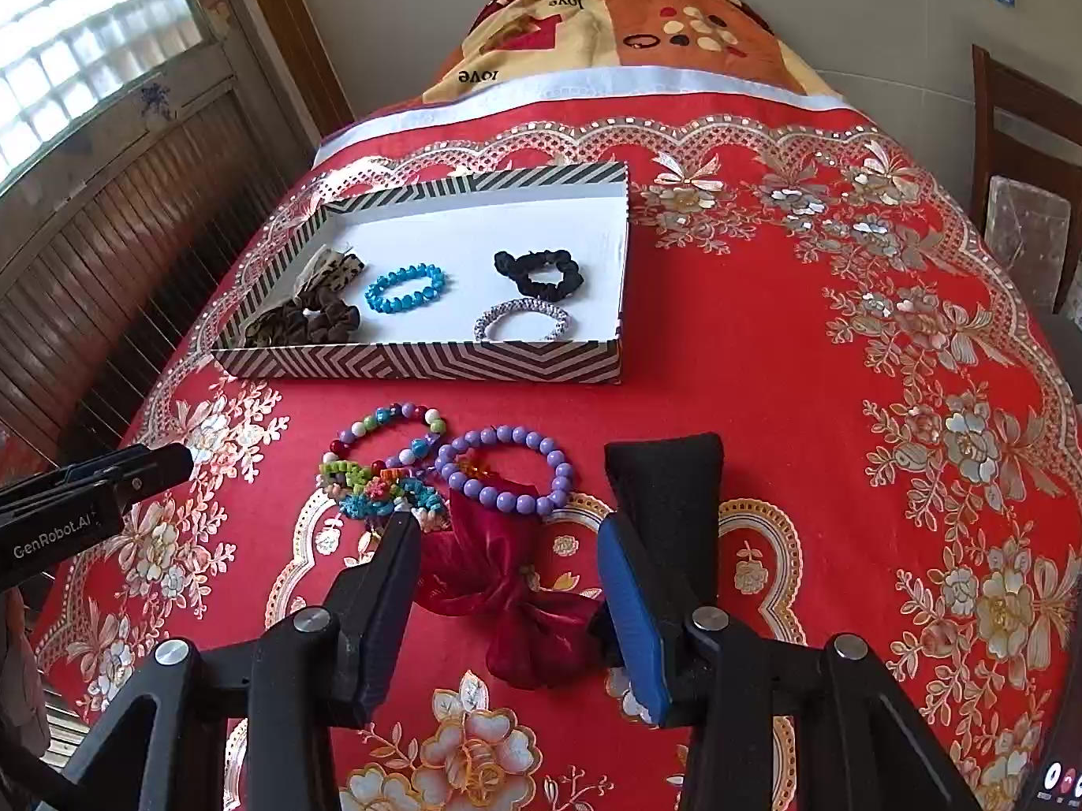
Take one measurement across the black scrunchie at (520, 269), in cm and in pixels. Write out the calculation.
Actual size: about 5.3 cm
Opposite edges: (508, 277), (581, 275)
Size in pixels = sqrt((581 - 508)^2 + (277 - 275)^2) = 73 px
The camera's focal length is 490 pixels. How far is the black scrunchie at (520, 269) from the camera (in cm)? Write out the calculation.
Distance = focal length * actual size / size in pixels = 490 * 5.3 / 73 = 35.6 cm
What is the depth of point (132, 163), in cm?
46.2
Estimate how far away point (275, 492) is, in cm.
29.7
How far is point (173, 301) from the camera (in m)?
0.573
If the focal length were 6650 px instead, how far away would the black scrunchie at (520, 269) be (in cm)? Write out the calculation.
Distance = focal length * actual size / size in pixels = 6650 * 5.3 / 73 = 482.8 cm
